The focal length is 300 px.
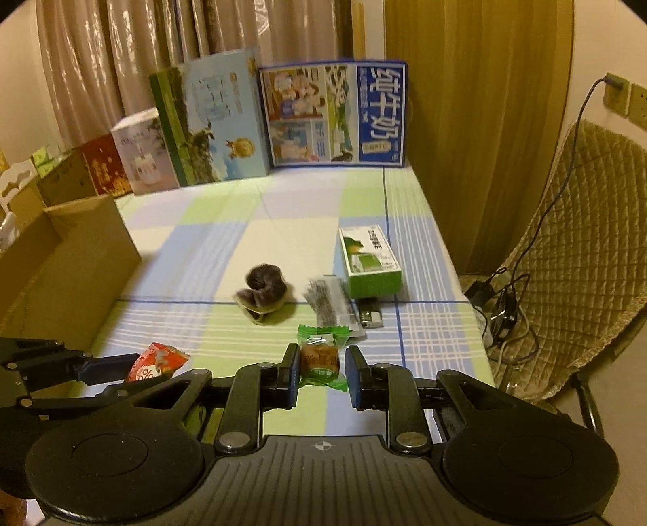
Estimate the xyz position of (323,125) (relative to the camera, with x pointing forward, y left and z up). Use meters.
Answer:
(0.542, 0.000, 0.305)

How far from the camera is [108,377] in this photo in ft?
0.55

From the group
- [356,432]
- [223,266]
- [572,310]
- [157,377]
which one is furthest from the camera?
[572,310]

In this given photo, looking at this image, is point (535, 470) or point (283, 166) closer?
point (535, 470)

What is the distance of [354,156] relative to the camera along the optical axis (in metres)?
0.58

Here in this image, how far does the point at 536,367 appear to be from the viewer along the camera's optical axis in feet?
1.92

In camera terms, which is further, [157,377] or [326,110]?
[326,110]

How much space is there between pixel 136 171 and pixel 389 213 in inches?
22.01

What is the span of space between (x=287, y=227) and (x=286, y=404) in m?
0.39

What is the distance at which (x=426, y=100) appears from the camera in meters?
0.56

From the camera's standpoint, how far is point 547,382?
21.55 inches

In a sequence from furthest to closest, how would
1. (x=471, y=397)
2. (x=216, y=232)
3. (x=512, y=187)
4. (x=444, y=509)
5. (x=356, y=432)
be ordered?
1. (x=512, y=187)
2. (x=216, y=232)
3. (x=356, y=432)
4. (x=471, y=397)
5. (x=444, y=509)

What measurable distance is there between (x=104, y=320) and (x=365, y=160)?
556 millimetres

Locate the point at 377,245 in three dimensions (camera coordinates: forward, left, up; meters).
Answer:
(0.355, -0.064, 0.041)

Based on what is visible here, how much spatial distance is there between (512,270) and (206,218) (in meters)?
0.78

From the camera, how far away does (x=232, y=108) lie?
486mm

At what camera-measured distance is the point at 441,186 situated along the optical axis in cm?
72.3

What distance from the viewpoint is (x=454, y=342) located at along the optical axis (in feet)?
0.98

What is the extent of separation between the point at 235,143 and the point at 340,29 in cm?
101.9

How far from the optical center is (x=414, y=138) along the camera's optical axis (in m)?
0.64

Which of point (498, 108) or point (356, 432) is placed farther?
point (498, 108)

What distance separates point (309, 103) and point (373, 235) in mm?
327

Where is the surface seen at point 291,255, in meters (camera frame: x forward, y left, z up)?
(0.416, 0.045, 0.033)
